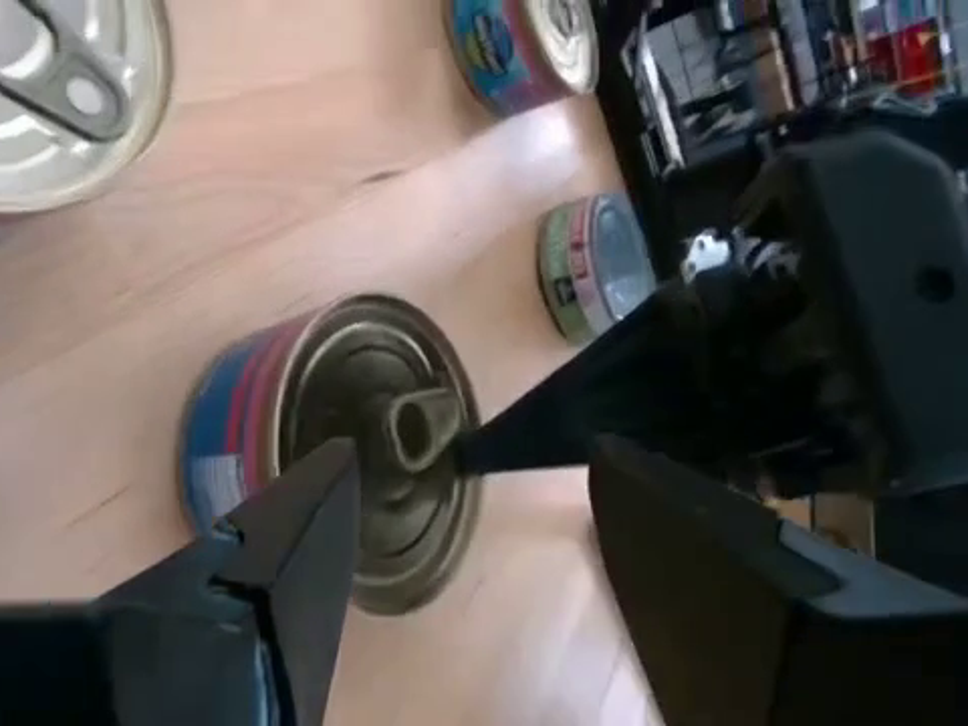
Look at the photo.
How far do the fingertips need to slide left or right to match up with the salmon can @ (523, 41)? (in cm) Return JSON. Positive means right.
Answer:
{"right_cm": 4.7}
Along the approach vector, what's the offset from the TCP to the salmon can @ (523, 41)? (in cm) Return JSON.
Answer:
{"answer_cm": 24.3}
